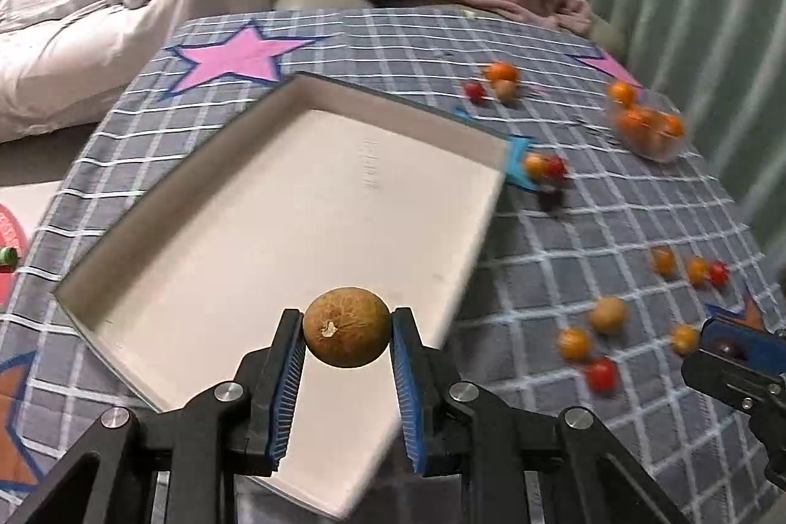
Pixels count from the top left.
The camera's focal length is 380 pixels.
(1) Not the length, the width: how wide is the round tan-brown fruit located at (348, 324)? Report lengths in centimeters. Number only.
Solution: 2.6
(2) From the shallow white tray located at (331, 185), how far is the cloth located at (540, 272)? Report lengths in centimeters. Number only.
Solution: 16.6
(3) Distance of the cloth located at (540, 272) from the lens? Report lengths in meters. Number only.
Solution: 0.240
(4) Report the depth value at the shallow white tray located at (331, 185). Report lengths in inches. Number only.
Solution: 11.3
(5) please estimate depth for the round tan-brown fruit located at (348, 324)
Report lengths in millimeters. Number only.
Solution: 106
